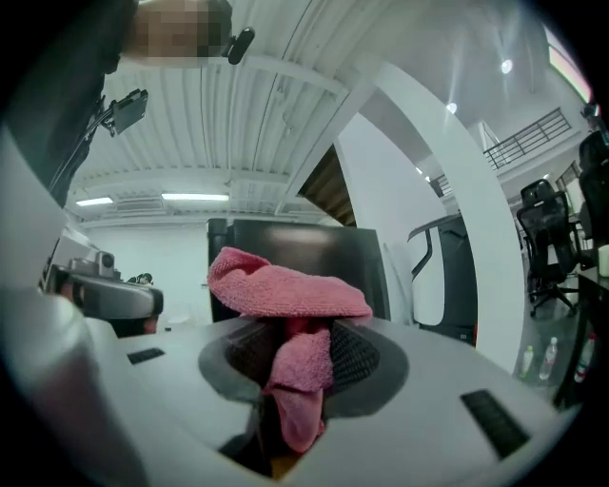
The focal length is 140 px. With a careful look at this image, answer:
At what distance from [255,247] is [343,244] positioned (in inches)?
7.32

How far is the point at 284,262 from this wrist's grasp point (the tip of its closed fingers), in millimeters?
138

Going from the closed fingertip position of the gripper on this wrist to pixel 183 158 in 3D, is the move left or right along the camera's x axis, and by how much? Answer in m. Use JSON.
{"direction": "left", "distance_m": 1.857}

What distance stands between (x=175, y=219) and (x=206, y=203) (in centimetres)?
84.3

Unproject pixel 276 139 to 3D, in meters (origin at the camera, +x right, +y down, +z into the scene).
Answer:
(-0.376, -1.439, 1.770)

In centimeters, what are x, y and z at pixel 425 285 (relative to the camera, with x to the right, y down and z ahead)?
(101.3, 37.0, 94.9)

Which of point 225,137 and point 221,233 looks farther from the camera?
point 225,137

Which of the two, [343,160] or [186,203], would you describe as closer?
[343,160]

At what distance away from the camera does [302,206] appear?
11.554ft

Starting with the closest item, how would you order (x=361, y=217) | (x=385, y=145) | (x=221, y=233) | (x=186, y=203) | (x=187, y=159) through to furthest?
(x=221, y=233) < (x=361, y=217) < (x=187, y=159) < (x=385, y=145) < (x=186, y=203)

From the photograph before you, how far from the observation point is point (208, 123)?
4.231ft

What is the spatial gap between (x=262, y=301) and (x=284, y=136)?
2.250 metres

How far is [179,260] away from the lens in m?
2.775

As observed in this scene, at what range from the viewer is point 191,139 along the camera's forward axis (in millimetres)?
1423

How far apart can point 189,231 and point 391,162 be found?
4585mm

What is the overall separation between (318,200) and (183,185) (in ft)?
8.786

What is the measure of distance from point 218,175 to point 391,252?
106.69 inches

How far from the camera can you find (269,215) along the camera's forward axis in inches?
147.12

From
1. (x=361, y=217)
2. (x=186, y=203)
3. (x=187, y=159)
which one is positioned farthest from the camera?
(x=186, y=203)

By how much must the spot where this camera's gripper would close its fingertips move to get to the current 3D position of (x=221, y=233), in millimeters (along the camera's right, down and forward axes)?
(-119, -65, 97)

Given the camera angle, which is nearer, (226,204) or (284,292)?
(284,292)

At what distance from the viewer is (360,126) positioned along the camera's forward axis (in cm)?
201.6

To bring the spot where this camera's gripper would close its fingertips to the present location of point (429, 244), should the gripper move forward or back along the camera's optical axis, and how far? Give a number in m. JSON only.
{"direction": "forward", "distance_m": 0.831}

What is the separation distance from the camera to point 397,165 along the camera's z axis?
7.124 ft

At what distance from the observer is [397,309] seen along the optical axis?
1201mm

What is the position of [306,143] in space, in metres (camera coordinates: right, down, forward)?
(0.053, -1.361, 1.772)

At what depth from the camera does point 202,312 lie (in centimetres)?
268.9
